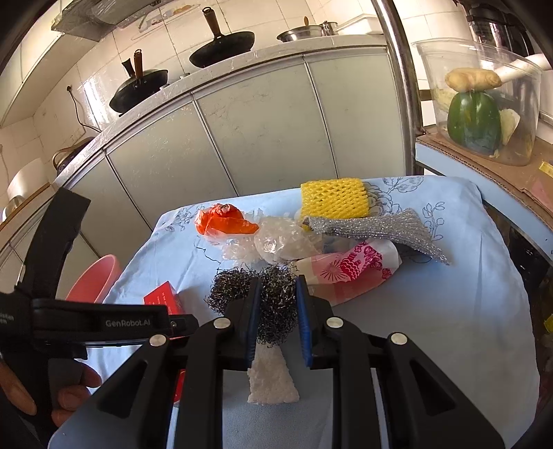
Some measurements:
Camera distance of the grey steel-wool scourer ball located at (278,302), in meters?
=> 0.124
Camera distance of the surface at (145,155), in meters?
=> 0.619
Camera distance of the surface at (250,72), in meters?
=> 0.548
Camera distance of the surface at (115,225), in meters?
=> 0.723
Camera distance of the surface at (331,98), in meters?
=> 0.641
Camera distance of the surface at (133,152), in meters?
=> 0.600
